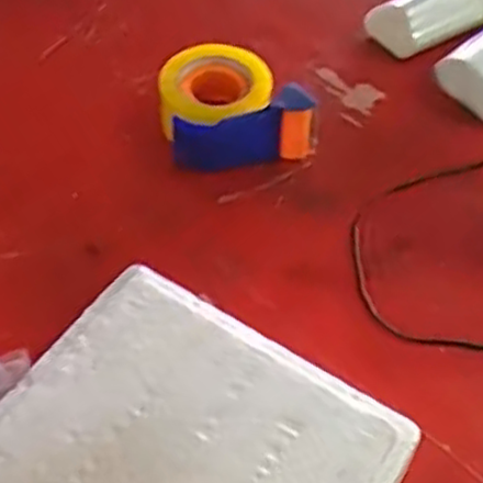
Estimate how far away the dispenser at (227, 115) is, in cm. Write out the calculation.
Opposite edges: (159, 107), (316, 107)
Physical size ≈ 16.6 cm
Apparent size = 316 − 159 = 157 px
Focal length ≈ 800 px
Distance from the camera = focal length × physical size ÷ apparent size = 800 × 16.6 ÷ 157 = 84.6 cm
